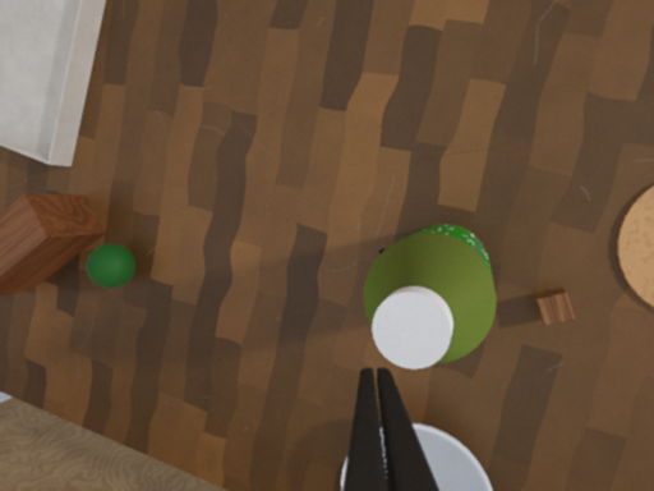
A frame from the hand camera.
Estimate the distance from the camera to the bottle at (x=422, y=312).
A: 7.0 in
B: 10.6 in
A
From where this photo was taken, how far away is the tray at (x=42, y=74)?
A: 18.7 in
B: 8.7 in
A
I'd like to know which is nearer the camera: the block at (x=553, y=306) or the ball at (x=110, y=265).
A: the block
B: the ball
A
Estimate how far from the lens point (x=169, y=287) is.
A: 8.3 in
B: 17.8 in
B
distance from the tray at (x=42, y=74) to the ball at (x=110, y=265)?
A: 13.4 in
B: 5.5 in
C: 8.6 in
D: 3.5 in
C
Determine whether point (x=12, y=315) or point (x=376, y=292) is closer to the camera.
A: point (x=12, y=315)
B: point (x=376, y=292)
B
Is the camera closer to point (x=217, y=205) than to point (x=13, y=444)?
A: Yes
B: No
A
